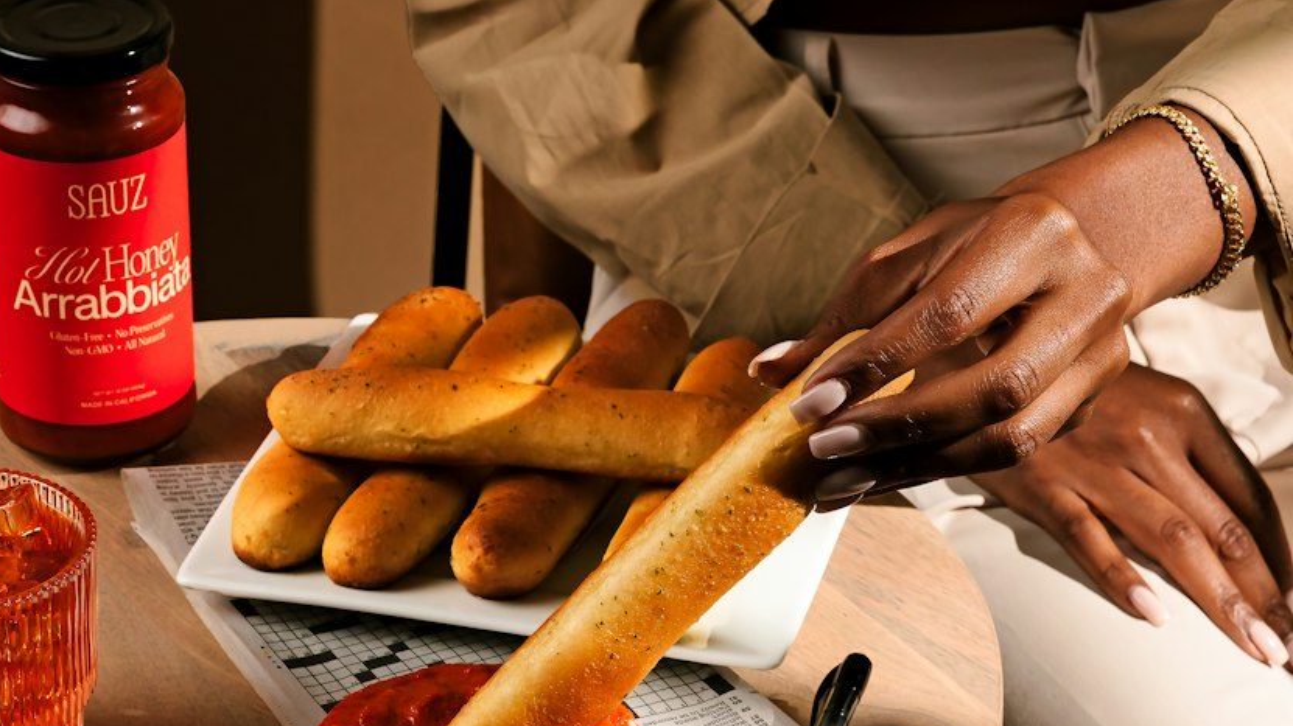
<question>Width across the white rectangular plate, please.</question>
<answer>About 0.12 metres</answer>
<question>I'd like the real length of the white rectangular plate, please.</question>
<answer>About 0.22 metres</answer>
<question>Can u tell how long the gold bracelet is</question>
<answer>About 0.07 metres</answer>
